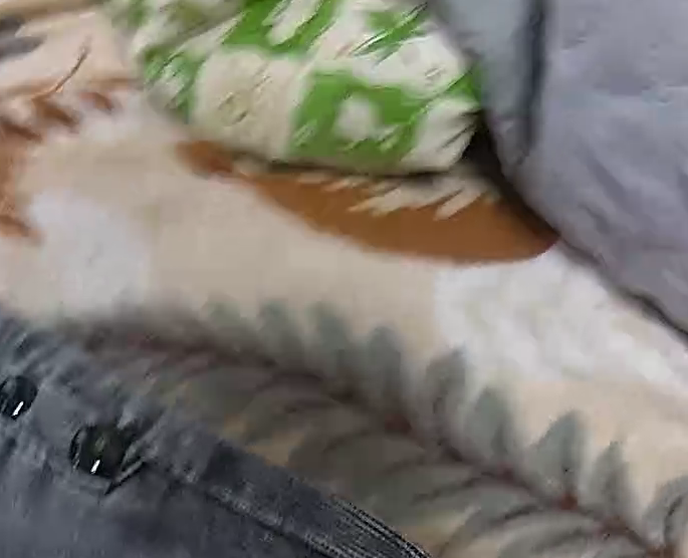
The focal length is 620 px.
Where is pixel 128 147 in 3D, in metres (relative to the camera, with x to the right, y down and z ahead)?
(-0.091, -0.059, 0.248)

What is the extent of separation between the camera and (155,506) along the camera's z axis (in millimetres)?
131

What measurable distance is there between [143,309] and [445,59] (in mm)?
132

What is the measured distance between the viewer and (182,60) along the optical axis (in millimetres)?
251

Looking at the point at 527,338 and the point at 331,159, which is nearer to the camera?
the point at 527,338

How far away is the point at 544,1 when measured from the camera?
0.179 m

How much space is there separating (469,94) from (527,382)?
110 mm

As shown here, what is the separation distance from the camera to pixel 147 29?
0.258 m

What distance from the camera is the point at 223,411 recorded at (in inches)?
6.59

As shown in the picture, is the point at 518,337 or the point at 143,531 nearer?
the point at 143,531

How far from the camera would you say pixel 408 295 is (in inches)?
7.90

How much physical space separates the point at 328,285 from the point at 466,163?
0.088m

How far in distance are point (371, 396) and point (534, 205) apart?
107 millimetres

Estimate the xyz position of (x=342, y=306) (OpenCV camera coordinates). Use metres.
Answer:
(0.000, 0.009, 0.196)

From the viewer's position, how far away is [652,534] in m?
0.145

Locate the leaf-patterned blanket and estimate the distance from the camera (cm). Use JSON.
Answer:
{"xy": [549, 396], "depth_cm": 17.5}

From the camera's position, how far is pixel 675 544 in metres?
0.142
